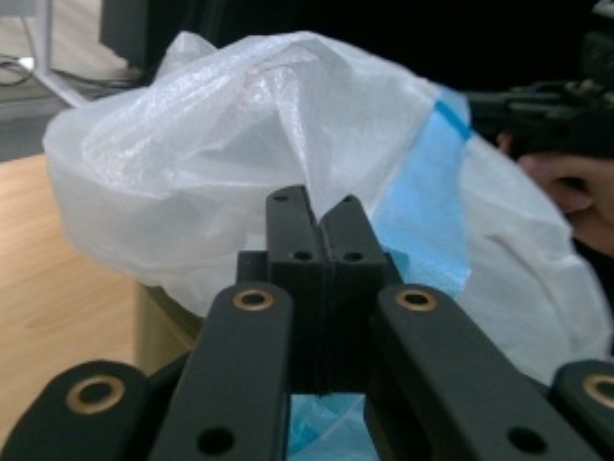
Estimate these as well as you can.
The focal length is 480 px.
Which one is farther, camera-wise: pixel x=519, y=134 or pixel x=424, y=340?

Pixel x=519, y=134

Is the bag at x=253, y=118 less than 90 mm from the camera? Write 1 for yes and 0 for no.

0

What is the distance between the camera and pixel x=264, y=12 in millimeters?

About 1530 mm

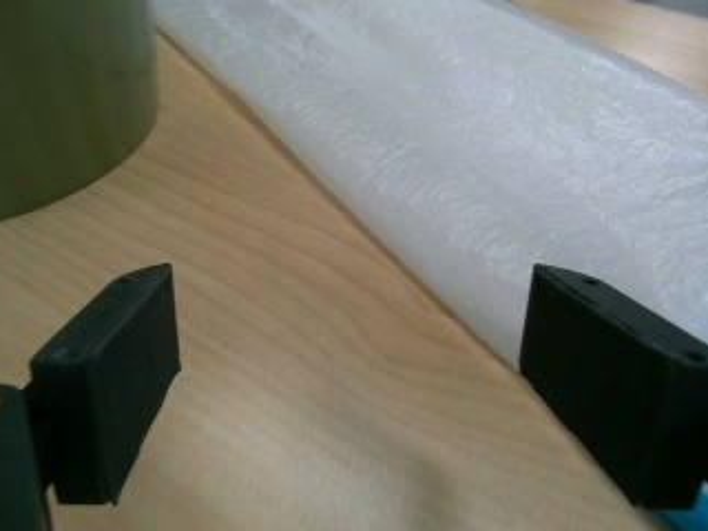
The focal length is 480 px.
Which one is farther, camera-wise: pixel x=525, y=266 or the bag at x=503, y=167?

The bag at x=503, y=167

Is pixel x=235, y=359 less than 300 mm from the camera? Write 1 for yes and 0 for no.

1

What is the distance between the camera and pixel x=611, y=259 in millimeters?

About 194 mm

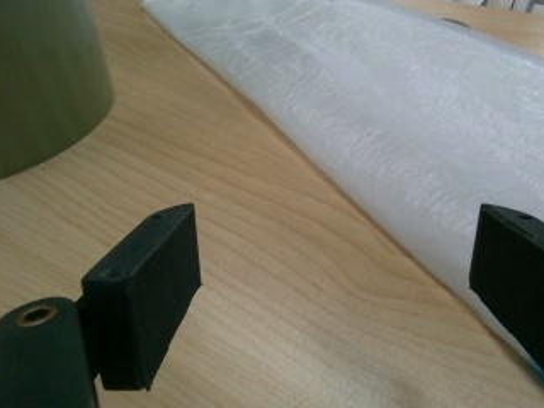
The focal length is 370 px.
Which one is farther, camera-wise: the bag at x=453, y=119 or pixel x=203, y=233?

The bag at x=453, y=119

Is the worktop at x=266, y=255 less than 300 mm from the camera? Write 1 for yes and 0 for no.

1

What is the distance between the camera and pixel x=79, y=186 in millimeters?

About 217 mm

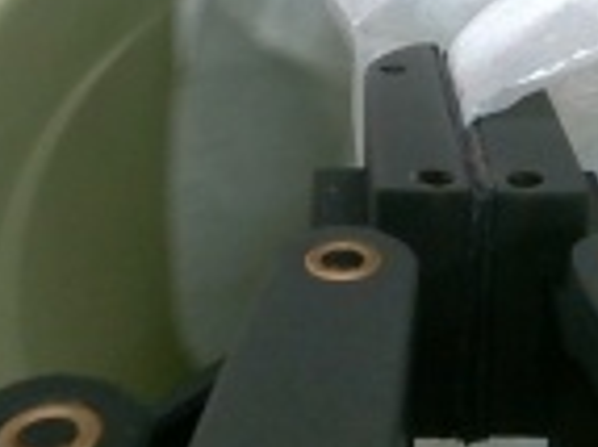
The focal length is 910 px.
Which one is farther, camera-wise: the bucket at x=27, y=194 or pixel x=503, y=81?

The bucket at x=27, y=194

Is pixel x=2, y=315 less than 120 mm from the camera? Write 1 for yes and 0 for no.

0

What is the distance between the camera and pixel x=453, y=198 in millimeters?

About 84 mm

